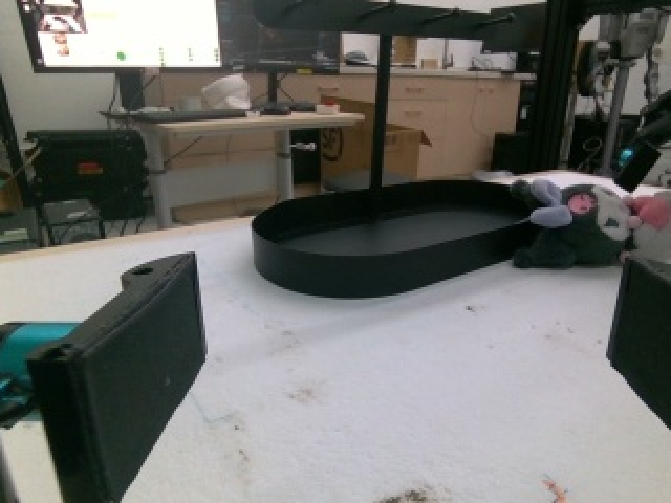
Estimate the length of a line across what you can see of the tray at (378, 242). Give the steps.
True span ~ 20.9 cm
Opposite edges: (254, 258), (524, 222)
Span in the image = sqrt((524 - 254)**2 + (258 - 222)**2) = 272 px
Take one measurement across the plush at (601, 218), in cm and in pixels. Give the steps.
True span ~ 6.1 cm
Opposite edges: (601, 187), (601, 265)
Span in the image = 265 - 187 = 78 px
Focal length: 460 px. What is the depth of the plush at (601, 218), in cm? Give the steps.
Distance = focal length * true span / span in the image = 460 * 6.1 / 78 = 36.0 cm
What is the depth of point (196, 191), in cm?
188.3
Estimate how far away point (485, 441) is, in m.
0.185
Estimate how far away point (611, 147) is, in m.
3.447
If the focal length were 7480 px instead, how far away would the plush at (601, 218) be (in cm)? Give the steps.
Distance = focal length * true span / span in the image = 7480 * 6.1 / 78 = 585.0 cm
